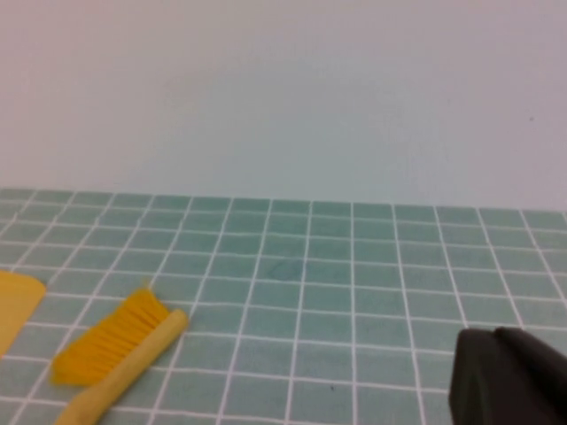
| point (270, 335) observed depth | 17.7 inches |
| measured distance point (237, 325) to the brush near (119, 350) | 3.8 inches |
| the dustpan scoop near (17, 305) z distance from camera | 18.7 inches |
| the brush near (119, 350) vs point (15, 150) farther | point (15, 150) |
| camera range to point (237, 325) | 18.0 inches |
